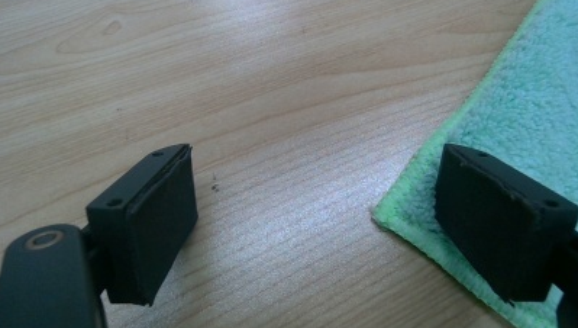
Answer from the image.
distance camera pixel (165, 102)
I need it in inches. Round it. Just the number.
5
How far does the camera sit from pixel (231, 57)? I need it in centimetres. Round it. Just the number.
13
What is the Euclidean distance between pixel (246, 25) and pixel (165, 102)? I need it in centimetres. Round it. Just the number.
5
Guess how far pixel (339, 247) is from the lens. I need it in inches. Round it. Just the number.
4
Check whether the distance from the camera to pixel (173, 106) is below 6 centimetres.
no
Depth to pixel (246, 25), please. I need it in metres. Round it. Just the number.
0.14
